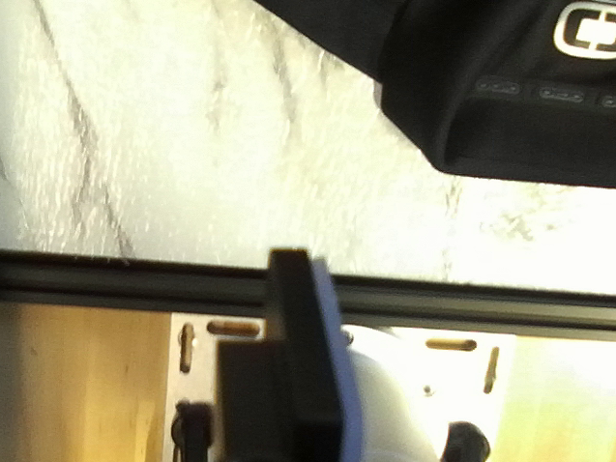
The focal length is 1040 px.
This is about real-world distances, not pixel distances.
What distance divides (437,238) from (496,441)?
13.0cm

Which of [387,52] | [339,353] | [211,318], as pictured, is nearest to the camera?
[339,353]

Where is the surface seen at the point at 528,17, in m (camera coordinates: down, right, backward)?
(-0.099, 0.101, -0.512)

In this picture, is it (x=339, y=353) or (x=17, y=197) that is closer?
(x=339, y=353)

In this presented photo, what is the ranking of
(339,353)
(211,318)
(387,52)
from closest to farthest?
(339,353) < (387,52) < (211,318)

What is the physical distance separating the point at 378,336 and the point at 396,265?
4.2 cm

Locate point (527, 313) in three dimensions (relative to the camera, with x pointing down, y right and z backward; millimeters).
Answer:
(44, 113, -564)

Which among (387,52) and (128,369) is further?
(128,369)

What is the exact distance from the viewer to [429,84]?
0.500 meters

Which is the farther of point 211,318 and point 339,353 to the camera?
point 211,318

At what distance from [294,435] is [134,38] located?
427 mm

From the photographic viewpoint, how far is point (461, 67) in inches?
19.54

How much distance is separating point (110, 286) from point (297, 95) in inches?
5.39

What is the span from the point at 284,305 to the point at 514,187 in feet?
1.445

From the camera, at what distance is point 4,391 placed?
57.1cm

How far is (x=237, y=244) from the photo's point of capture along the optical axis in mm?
548

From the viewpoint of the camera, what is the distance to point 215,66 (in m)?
0.518

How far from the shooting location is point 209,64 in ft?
1.698

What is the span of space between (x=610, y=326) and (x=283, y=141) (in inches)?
7.78

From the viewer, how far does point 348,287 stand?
56.5 cm

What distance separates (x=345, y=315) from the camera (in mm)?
569

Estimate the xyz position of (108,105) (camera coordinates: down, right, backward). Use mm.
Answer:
(-63, -100, -519)

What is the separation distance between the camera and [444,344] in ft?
1.910
